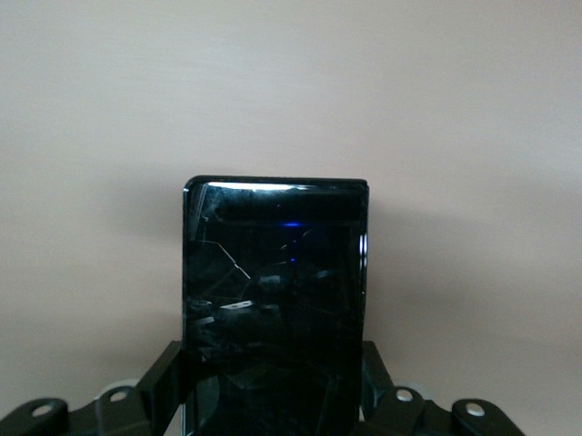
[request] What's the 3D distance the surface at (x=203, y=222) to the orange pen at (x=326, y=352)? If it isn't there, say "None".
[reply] None
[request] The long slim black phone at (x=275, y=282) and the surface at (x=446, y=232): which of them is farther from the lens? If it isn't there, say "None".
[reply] the surface at (x=446, y=232)
